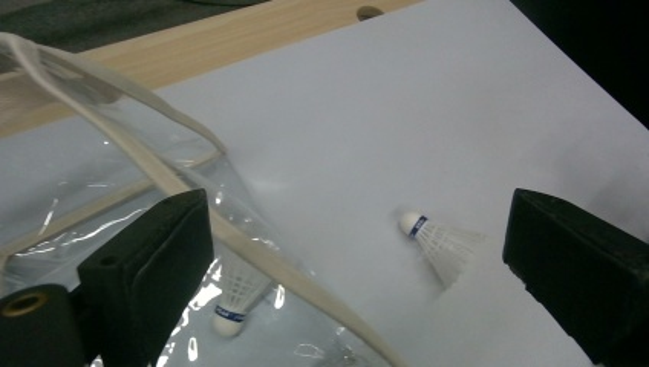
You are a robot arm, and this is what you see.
Pixel 221,55 sits 42.5 cm from the camera.
Pixel 176,335 has a depth from the camera of 27.6 cm.
Along the camera's viewing axis, pixel 539,250 is 8.0 cm out.
A string stretched from pixel 539,250 to pixel 176,335 would measure 28.6 cm.
The distance from pixel 496,341 to pixel 9,172 is 48.9 cm.
